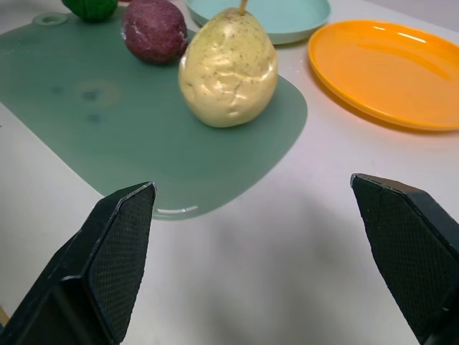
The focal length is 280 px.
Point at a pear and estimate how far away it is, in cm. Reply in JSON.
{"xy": [228, 70], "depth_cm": 18.3}
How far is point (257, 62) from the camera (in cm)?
18.6
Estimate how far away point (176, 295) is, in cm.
15.1
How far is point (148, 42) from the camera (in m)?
0.26
